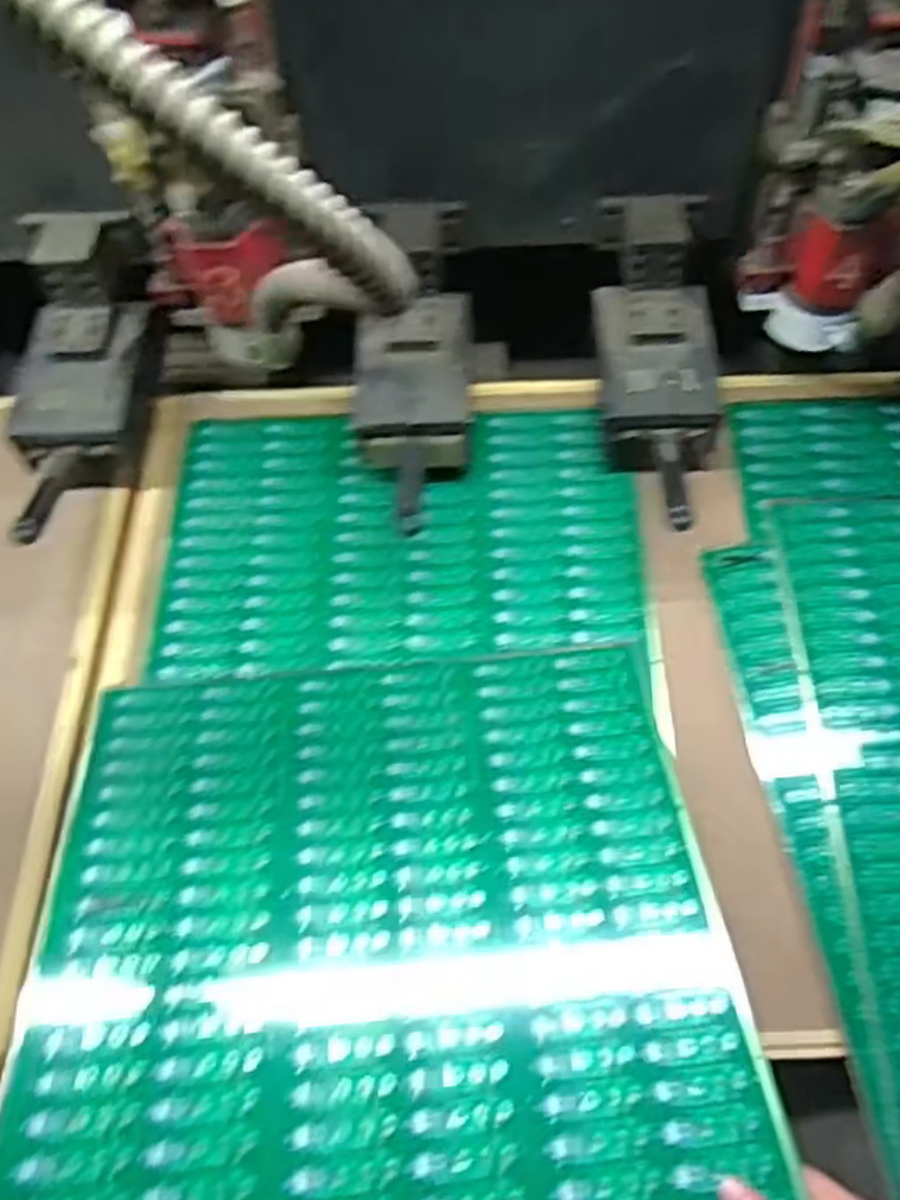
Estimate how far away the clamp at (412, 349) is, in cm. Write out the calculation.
Endpoints: (416, 203), (407, 535)
True size ≈ 30.0 cm
Apparent size = √((416 − 407)² + (535 − 203)²) = 332 px
Focal length ≈ 900 px
Depth = focal length × true size / apparent size = 900 × 30.0 / 332 = 81.3 cm
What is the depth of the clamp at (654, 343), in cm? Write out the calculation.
Endpoints: (643, 195), (674, 529)
True size ≈ 30.7 cm
Apparent size = √((674 − 643)² + (529 − 195)²) = 335 px
Depth = focal length × true size / apparent size = 900 × 30.7 / 335 = 82.5 cm
